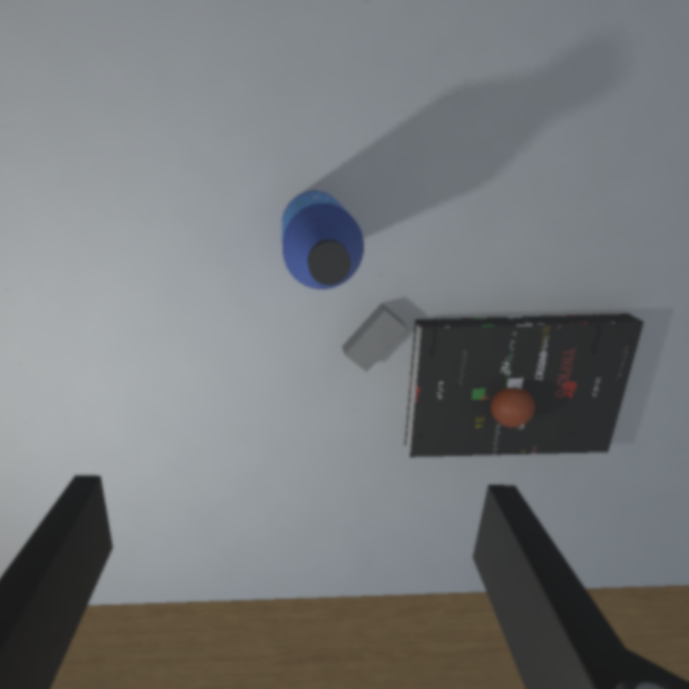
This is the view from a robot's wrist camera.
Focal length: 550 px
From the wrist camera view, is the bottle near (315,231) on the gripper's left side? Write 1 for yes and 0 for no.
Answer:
0
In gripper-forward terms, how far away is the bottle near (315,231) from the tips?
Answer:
323 millimetres
